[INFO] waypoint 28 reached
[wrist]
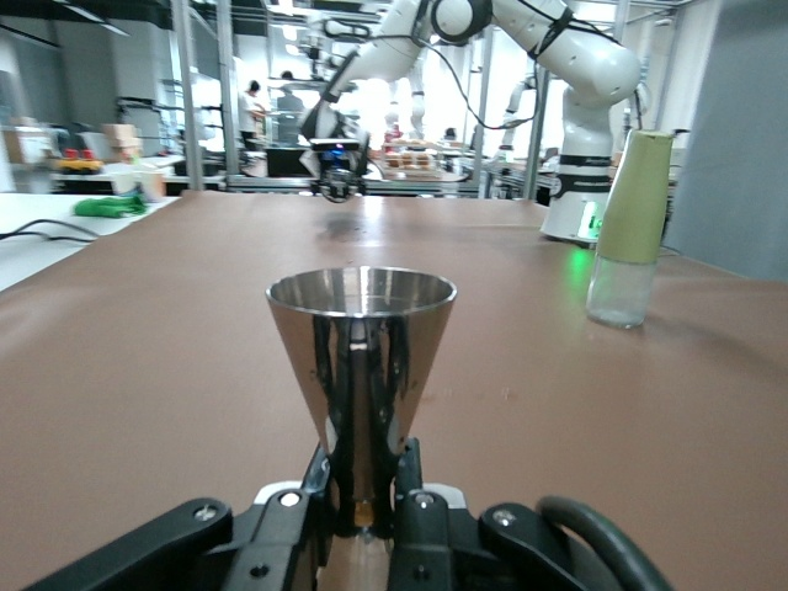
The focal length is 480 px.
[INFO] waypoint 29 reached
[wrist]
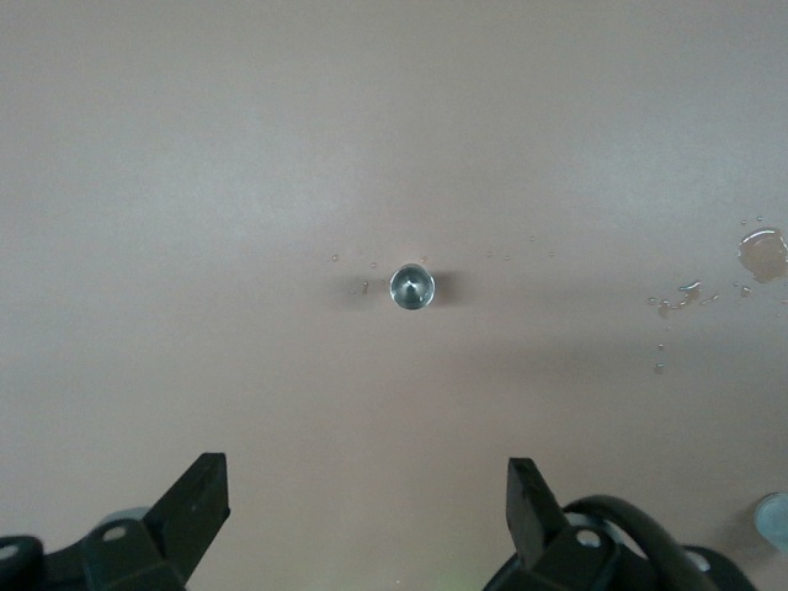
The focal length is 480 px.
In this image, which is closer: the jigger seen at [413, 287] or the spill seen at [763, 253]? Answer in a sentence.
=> Checking the jigger seen at [413, 287] against the spill seen at [763, 253], the one with less depth is the jigger.
